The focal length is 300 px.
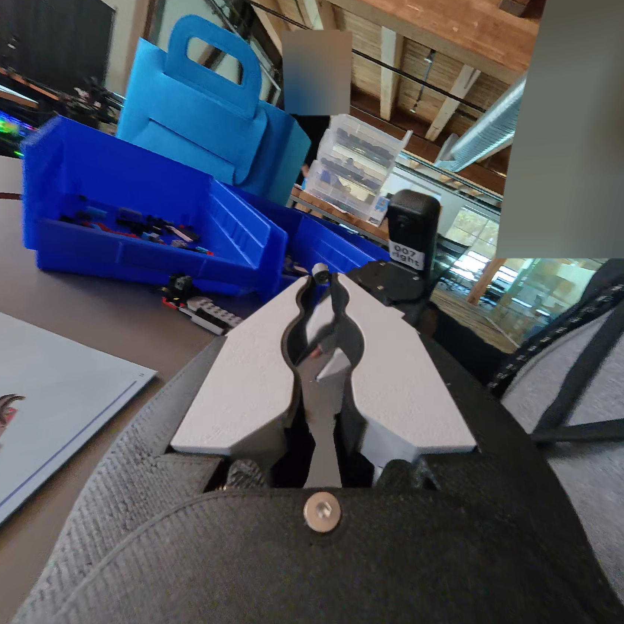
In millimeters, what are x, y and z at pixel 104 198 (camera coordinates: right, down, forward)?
(-328, -181, 483)

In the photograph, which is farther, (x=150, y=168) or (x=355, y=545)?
(x=150, y=168)

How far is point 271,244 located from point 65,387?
260 millimetres

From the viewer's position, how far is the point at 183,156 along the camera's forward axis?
0.584 meters

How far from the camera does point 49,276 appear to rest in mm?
273

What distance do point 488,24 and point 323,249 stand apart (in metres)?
3.906

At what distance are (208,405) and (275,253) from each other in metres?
0.323

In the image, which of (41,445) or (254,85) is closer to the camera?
(41,445)

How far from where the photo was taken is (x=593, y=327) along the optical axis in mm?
250

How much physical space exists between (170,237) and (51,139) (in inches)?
6.85

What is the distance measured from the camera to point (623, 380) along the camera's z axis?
0.190m

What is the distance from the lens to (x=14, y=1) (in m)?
2.788

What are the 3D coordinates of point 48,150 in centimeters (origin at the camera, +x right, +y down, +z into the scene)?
(-26.8, -16.5, 31.3)

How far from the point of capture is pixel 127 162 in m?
0.475

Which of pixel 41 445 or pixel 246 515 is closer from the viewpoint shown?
pixel 246 515

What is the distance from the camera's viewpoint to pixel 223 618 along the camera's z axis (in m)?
0.041

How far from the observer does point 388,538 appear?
0.155 feet
